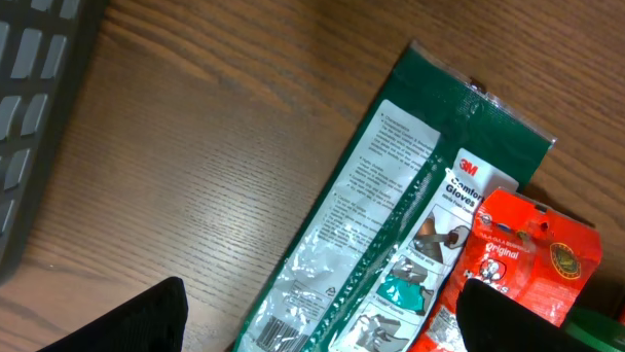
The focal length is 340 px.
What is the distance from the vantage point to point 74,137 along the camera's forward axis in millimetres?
255

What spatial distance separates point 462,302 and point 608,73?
0.27 meters

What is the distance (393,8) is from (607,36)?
0.536 feet

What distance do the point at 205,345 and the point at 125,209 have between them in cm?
13.6

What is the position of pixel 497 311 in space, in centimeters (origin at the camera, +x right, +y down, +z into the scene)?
(4.1, 3.0, 7.2)

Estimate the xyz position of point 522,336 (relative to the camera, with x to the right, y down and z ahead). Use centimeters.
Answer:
(4.1, 3.1, 6.4)

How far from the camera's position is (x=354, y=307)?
27.0 centimetres

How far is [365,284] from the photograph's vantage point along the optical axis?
26.7 centimetres

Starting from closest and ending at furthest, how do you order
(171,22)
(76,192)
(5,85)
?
1. (5,85)
2. (171,22)
3. (76,192)

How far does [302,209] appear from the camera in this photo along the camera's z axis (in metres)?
0.27

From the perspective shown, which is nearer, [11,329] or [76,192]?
[76,192]

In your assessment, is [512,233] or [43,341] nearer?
[512,233]

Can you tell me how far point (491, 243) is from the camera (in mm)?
246

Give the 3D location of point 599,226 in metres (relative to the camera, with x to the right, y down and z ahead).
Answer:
(0.244, 0.043, 0.275)

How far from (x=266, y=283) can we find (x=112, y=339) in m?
0.22

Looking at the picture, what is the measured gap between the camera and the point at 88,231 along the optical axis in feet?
0.89

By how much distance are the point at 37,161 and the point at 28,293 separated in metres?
0.13

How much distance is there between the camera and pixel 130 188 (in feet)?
0.86

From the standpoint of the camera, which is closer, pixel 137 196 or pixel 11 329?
pixel 137 196

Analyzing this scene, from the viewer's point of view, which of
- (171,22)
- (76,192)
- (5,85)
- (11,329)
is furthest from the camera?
(11,329)

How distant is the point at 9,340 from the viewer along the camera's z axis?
29.0cm

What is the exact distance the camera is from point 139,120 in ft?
0.83

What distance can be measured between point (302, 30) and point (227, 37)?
5.4cm
